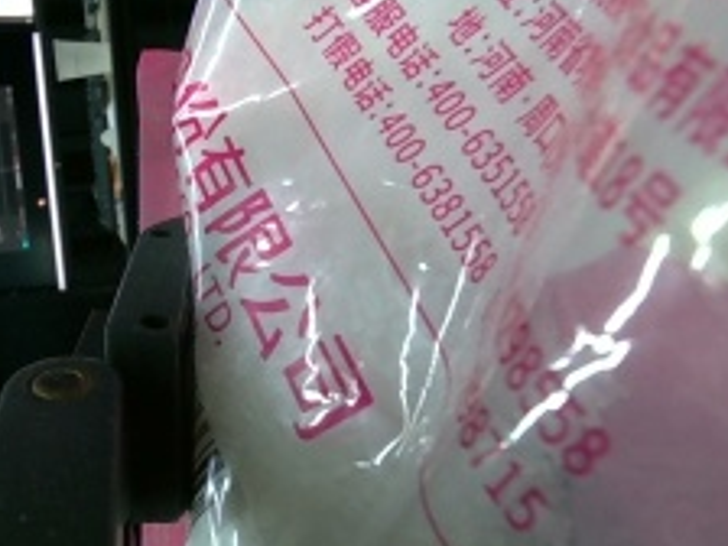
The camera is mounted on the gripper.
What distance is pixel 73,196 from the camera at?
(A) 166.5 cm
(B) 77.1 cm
(A) 166.5 cm
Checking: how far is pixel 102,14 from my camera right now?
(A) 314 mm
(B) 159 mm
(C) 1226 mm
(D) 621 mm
(C) 1226 mm
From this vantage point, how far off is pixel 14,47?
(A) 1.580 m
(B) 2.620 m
(A) 1.580 m
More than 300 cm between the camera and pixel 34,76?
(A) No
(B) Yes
(A) No
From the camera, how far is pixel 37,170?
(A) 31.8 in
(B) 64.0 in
(B) 64.0 in
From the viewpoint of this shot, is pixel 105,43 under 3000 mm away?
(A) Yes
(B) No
(A) Yes
